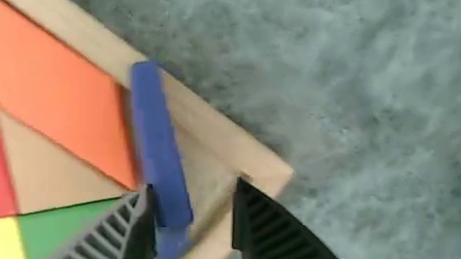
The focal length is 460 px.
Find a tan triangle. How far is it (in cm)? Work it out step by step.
Position in the image: (50, 177)
Endpoints: (21, 213), (62, 149)
Apparent span = √((62 − 21)² + (213 − 149)²) = 76 px
Real span ≈ 2.3 cm
Depth = focal length × real span / apparent span = 460 × 2.3 / 76 = 13.9 cm
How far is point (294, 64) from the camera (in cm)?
14.1
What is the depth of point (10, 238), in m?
0.140
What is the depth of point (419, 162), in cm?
14.9
